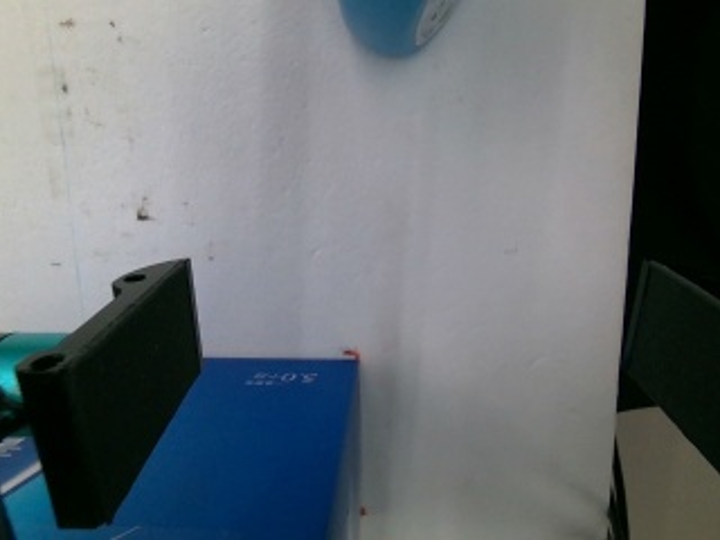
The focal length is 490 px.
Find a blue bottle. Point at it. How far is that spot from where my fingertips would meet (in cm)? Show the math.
Where the fingertips would meet: at (410, 302), depth: about 11.4 cm
Blue bottle: at (394, 25), depth: about 21.0 cm
Forward = object depth - fingertip depth = 21.0 - 11.4 = 9.6 cm
Right of the fingertips: about 0.1 cm
Down from the fingertips: about -11.3 cm
Distance = sqrt(forward^2 + right^2 + down^2) = sqrt(9.6^2 + 0.1^2 + (-11.3)^2) = 14.8 cm
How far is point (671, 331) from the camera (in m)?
0.090
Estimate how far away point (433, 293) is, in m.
0.261
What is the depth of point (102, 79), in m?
0.249
